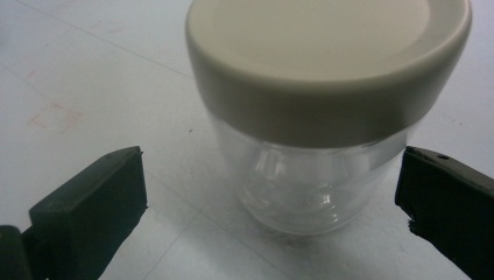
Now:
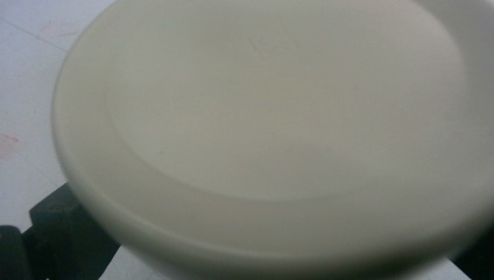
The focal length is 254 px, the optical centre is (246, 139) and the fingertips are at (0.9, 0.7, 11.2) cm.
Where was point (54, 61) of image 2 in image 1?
[105, 52]
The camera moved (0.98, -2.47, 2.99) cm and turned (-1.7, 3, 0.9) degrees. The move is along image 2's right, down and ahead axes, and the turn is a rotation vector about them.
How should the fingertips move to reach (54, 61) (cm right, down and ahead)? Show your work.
Same point in image 1: (105, 52)
Lens distortion: small
Corrected for the turn = (105, 52) rotated by (1.7, -3, -0.9) degrees = (84, 43)
Disparity in x = 84 - 54 = 30 px
Pixels from centre = 84 - 246 = -162 px
Depth = (focal length · move right - pixels from centre · move ahead) / disparity = (254 · 0.98 - (-162) · 2.99) / 30 = (248.92 - (-484.38)) / 30 = 733.3 / 30 = 24.4 cm
Right of the camera ≈ -18.7 cm
Down from the camera ≈ -7.6 cm
Offset = (right, down, depth) - fingertips = (-18.7, -7.6, 24.4) - (0.9, 0.7, 11.2) = (-19.6, -8.3, 13.2) cm
Is that point where the fingertips would close? no
